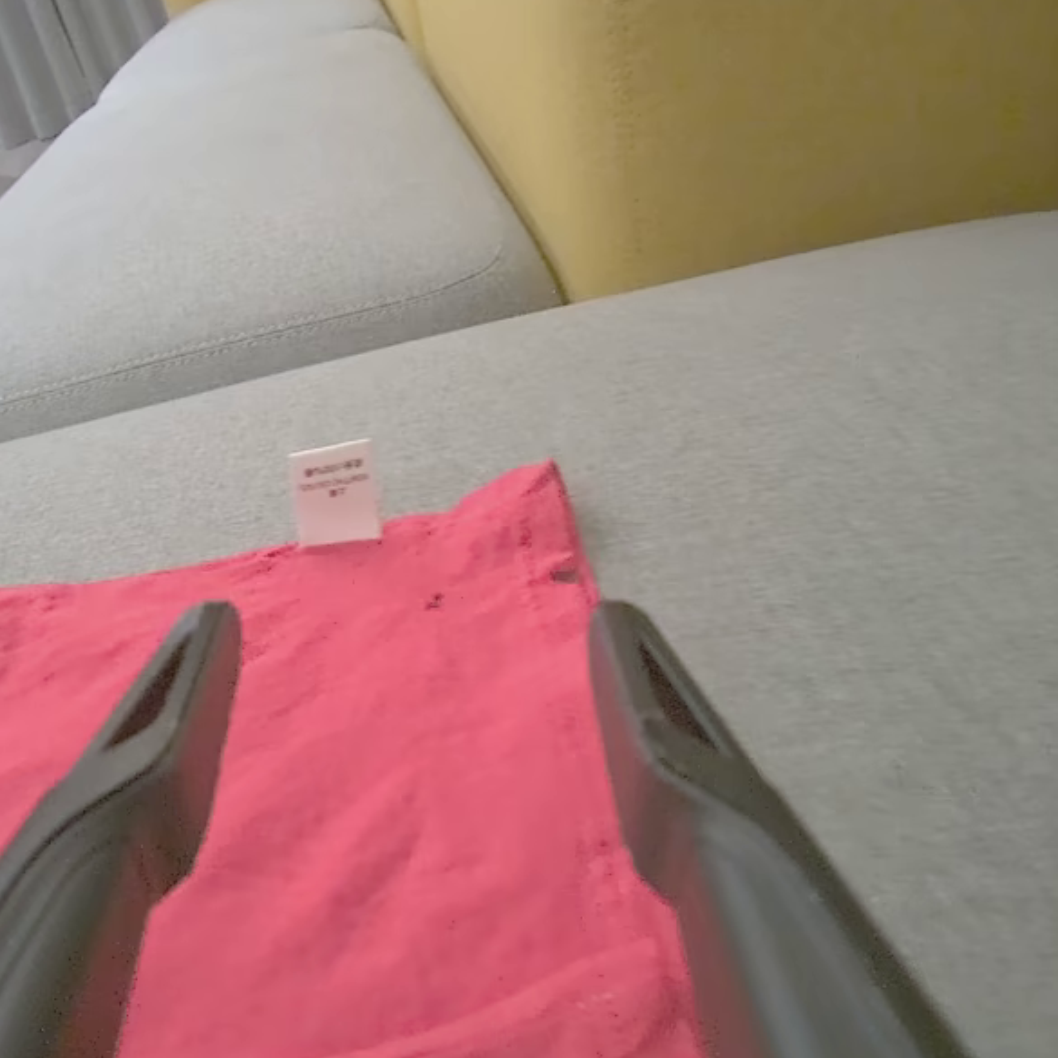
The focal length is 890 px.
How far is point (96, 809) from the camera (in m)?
0.08
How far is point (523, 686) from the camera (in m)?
0.23
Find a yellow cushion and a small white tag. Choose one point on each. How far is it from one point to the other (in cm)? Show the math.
Yellow cushion: at (767, 37), depth ≈ 45.6 cm
Small white tag: at (333, 471), depth ≈ 27.2 cm
Gap in the image plane ≈ 32.1 cm
Depth gap = 45.6 - 27.2 = 18.4 cm
Total distance = sqrt(gap in the image plane^2 + depth gap^2) = sqrt(32.1^2 + 18.4^2) = 37.0 cm
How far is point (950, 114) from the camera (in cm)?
48.3
